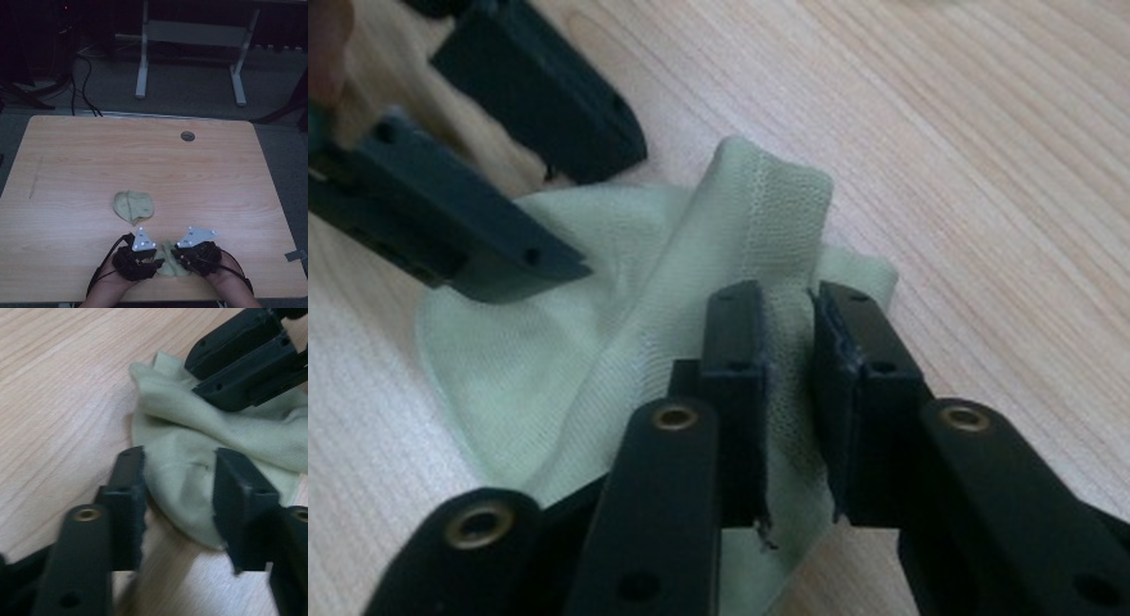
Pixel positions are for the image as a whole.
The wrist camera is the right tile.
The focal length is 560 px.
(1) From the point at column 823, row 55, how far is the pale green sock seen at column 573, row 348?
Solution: about 101 millimeters
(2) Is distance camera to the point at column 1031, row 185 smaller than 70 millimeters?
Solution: no
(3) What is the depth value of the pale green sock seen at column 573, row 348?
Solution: about 113 millimeters
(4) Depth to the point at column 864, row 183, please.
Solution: about 134 millimeters
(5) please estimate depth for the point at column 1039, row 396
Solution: about 117 millimeters
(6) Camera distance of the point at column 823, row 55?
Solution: about 148 millimeters
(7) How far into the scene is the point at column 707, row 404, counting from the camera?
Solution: about 71 millimeters
